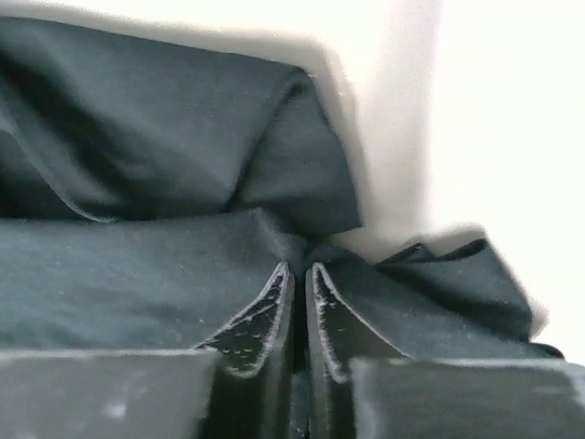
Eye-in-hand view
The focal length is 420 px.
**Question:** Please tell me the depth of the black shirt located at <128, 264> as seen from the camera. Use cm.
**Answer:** ~17.5 centimeters

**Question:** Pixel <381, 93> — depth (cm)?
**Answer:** ~12.7 centimeters

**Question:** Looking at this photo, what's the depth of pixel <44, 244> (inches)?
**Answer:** ~7.0 inches

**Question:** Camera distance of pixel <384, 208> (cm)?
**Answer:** ~14.9 centimeters

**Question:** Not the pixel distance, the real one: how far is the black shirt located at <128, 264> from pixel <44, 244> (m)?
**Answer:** ~0.037 meters

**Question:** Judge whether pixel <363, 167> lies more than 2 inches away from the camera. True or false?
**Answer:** true

